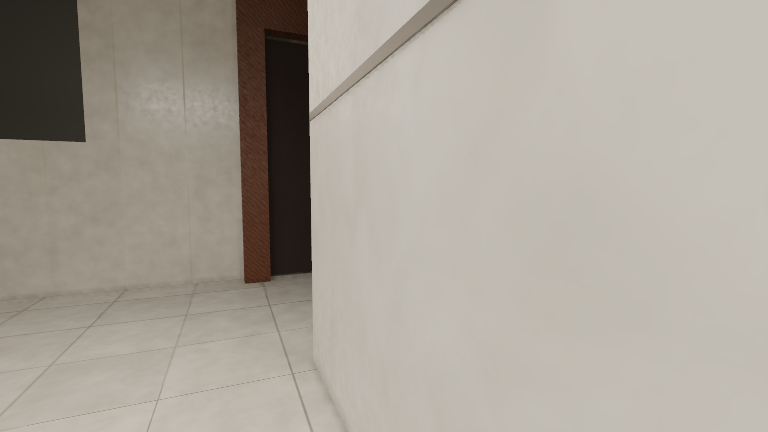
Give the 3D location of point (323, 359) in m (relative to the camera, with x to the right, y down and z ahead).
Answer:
(-0.275, 0.651, 1.654)

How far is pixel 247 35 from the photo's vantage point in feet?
10.517

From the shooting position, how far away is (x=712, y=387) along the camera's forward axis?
0.305 m

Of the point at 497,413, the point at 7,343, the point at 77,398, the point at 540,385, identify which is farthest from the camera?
the point at 7,343

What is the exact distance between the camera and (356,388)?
1211mm

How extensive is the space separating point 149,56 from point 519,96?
3606mm

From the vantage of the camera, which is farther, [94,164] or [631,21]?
[94,164]

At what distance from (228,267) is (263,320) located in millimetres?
1259

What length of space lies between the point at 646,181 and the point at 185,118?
3.624 metres

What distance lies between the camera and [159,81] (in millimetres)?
3145

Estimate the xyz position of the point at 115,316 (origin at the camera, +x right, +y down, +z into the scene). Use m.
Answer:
(-1.845, 0.690, 2.503)

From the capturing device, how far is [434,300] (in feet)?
2.370

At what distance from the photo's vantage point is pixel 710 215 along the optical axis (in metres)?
0.302

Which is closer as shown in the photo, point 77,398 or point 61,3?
point 77,398

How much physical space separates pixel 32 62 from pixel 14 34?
21.6cm

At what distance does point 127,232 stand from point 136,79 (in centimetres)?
130.2

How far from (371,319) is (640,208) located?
820mm

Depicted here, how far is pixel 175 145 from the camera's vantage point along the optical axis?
3226 millimetres

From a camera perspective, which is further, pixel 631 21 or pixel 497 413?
pixel 497 413

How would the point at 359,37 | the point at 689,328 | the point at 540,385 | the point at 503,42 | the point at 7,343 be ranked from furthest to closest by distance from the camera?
the point at 7,343 → the point at 359,37 → the point at 503,42 → the point at 540,385 → the point at 689,328

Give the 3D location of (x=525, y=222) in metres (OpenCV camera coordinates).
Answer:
(0.191, 0.009, 0.493)

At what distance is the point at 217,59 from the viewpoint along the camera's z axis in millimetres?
3306

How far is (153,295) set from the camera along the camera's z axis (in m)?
2.989
